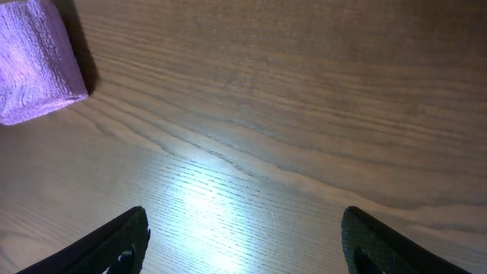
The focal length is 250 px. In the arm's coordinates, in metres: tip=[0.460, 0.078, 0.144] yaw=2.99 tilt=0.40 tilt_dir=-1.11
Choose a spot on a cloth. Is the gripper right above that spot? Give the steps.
Cloth: at (38, 65)
Spot straight below the gripper: (278, 156)
Gap right in the image ≈ -0.242 m
Gap up in the image ≈ 0.089 m
Image right, in the arm's axes = (cos(yaw), sin(yaw)) = (cos(2.99), sin(2.99)) = (-0.989, 0.151)
Image up, in the arm's axes = (-sin(yaw), cos(yaw)) = (-0.151, -0.989)
Move = gap right * image right + gap up * image up = -0.242 * (-0.989, 0.151) + 0.089 * (-0.151, -0.989) = (0.226, -0.125) m
Goal = tip + move = (0.460, 0.078) + (0.226, -0.125) = (0.686, -0.047) m
Length of the move = sqrt(0.226^2 + (-0.125)^2) = 0.258 m
Lined up (within 0.02 m)? 0.258 >= 0.02, so no
